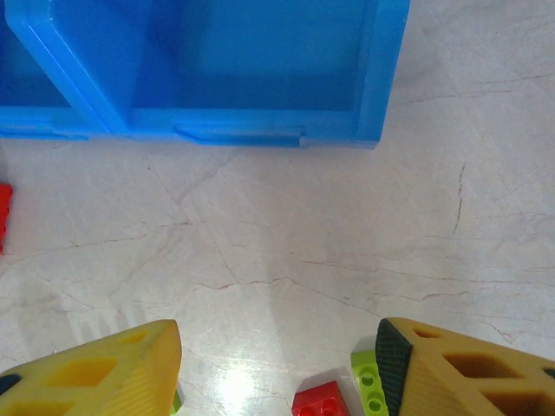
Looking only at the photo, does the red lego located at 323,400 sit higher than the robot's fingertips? No.
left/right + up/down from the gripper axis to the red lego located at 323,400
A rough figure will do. 3 cm right, 13 cm down.
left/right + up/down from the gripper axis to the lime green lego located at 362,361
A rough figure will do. 6 cm right, 11 cm down.
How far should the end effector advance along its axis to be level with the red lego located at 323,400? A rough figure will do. Roughly 7 cm.
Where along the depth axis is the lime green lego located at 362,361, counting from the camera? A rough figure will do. Roughly 22 cm.
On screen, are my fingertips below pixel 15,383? No.
